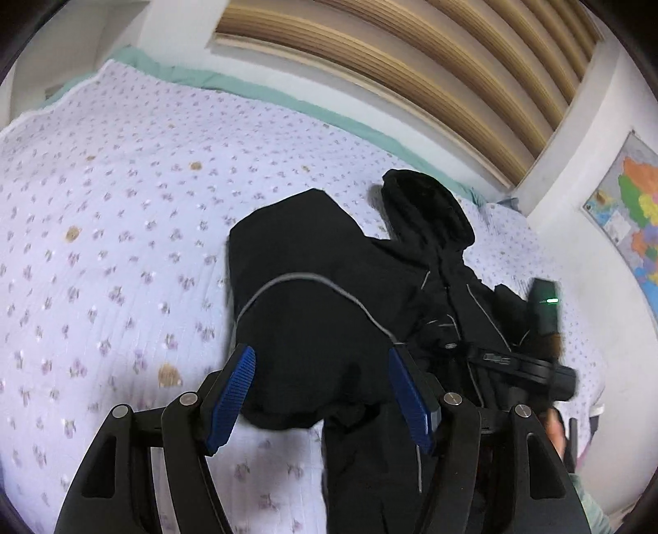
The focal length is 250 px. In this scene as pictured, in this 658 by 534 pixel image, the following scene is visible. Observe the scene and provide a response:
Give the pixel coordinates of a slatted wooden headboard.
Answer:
(411, 62)

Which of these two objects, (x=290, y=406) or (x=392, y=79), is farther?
(x=392, y=79)

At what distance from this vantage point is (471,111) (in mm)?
700

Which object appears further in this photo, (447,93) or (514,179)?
(514,179)

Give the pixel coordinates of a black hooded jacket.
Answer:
[329,312]

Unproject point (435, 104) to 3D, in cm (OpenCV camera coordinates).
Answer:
(40.7, -63.2, 69.3)

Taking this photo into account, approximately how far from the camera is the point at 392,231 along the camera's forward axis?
46.1 centimetres

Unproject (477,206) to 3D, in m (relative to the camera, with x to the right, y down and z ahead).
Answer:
(0.662, -0.311, 0.917)

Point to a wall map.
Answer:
[633, 206]

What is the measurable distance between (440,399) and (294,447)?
0.543ft

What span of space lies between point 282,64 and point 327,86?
175 mm

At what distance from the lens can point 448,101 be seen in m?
0.68

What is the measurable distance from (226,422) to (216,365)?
0.477ft

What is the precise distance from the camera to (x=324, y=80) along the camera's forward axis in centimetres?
65.8

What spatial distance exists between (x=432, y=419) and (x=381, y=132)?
953 mm

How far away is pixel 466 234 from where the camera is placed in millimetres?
541

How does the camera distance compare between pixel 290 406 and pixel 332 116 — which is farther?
pixel 332 116

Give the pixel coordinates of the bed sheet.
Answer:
(123, 247)

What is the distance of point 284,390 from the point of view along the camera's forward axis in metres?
0.16

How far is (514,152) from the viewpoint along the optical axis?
0.81 m

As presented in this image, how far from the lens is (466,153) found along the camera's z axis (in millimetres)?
847
